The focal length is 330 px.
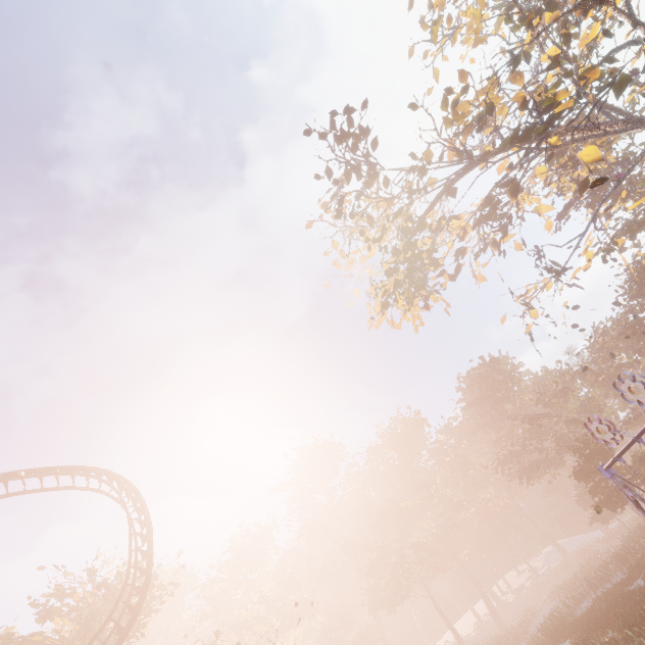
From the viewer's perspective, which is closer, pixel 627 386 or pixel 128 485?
pixel 627 386

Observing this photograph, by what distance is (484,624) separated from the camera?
64.6m

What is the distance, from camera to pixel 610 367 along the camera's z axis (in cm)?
4578

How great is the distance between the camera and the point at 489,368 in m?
51.8

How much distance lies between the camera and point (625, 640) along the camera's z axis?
15449 millimetres

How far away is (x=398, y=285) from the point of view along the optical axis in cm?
2501

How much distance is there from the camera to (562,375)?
150ft

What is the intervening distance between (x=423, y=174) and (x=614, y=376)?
4894 centimetres

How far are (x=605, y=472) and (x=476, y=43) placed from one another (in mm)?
22450

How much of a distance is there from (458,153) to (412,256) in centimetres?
593

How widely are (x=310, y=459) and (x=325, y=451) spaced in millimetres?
3466

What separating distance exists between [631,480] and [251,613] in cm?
4789

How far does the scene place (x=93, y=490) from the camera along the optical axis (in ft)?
73.7

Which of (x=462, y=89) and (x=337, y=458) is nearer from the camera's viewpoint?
(x=462, y=89)

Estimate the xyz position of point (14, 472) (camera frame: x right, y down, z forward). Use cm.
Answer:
(-1972, 959, 2104)

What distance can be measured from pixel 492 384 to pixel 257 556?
46.2 metres

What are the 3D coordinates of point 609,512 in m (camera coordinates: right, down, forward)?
(40.49, 26.76, 45.66)

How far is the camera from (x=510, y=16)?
1673 cm

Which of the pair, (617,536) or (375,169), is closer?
(375,169)

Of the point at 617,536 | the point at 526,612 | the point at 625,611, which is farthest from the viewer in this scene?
the point at 617,536

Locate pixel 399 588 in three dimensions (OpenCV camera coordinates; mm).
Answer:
(11233, 38448, 47088)

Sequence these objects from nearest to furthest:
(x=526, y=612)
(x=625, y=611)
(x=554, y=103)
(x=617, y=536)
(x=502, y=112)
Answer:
1. (x=554, y=103)
2. (x=502, y=112)
3. (x=625, y=611)
4. (x=526, y=612)
5. (x=617, y=536)

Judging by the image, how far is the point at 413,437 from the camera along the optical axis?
6790cm
